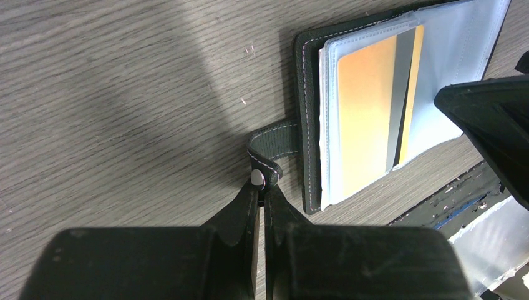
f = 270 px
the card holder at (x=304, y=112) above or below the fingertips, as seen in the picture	above
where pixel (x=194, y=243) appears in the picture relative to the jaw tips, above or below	below
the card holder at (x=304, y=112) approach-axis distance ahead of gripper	1.5 centimeters
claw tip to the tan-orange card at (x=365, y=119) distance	6.7 centimeters
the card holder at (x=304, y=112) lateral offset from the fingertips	right 2.2 centimeters
